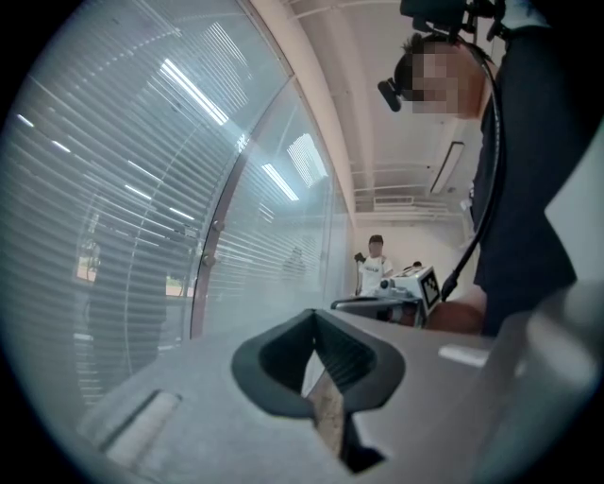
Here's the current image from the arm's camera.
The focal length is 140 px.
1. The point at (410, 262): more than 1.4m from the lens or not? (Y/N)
Y
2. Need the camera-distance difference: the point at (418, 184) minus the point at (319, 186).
Approx. 1.64m
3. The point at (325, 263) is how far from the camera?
Approx. 1.26m
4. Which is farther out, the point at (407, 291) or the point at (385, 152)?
The point at (385, 152)
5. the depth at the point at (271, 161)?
Approx. 0.58m
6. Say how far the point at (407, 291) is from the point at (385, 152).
Approx. 3.20m
